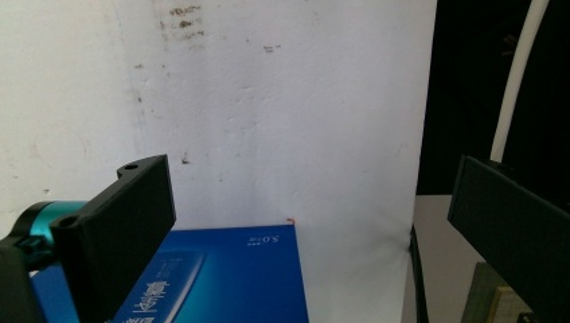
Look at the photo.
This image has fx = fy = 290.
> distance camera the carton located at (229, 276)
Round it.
0.26 m.
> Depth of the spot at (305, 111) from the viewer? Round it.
0.30 m.
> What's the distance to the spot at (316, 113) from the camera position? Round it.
0.30 m.
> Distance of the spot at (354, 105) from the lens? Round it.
0.30 m.
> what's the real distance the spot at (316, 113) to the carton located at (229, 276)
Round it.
0.18 m.
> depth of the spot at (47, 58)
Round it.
0.27 m.
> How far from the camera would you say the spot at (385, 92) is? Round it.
0.30 m.
